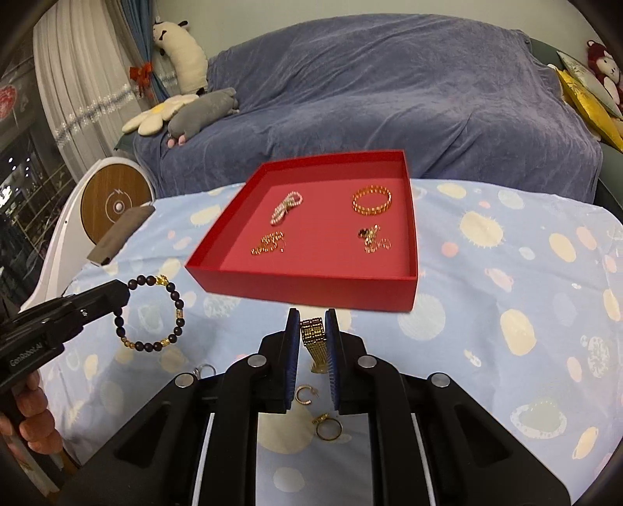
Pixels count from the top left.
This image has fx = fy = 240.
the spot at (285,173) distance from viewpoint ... 39.8 centimetres
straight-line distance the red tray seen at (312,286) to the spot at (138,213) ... 55.2 centimetres
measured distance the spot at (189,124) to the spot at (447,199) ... 120.2 centimetres
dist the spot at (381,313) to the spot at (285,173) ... 29.3 centimetres
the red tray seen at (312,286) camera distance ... 20.3 centimetres
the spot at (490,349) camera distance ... 15.1 centimetres
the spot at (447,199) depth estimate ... 29.8 centimetres
